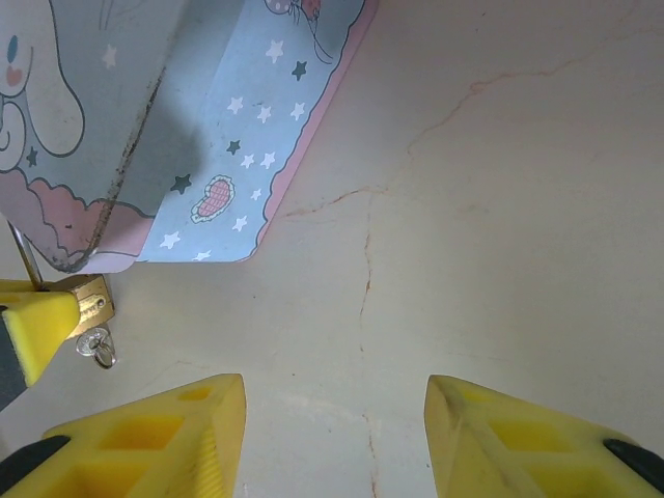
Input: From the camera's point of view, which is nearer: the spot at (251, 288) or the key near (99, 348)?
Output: spot at (251, 288)
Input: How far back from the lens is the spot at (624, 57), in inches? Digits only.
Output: 4.5
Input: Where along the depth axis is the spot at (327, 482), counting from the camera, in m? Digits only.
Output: 0.154
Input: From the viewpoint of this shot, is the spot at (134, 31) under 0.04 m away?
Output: No
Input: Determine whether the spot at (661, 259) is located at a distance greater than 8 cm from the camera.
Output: Yes
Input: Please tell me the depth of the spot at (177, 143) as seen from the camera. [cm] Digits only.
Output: 10.5
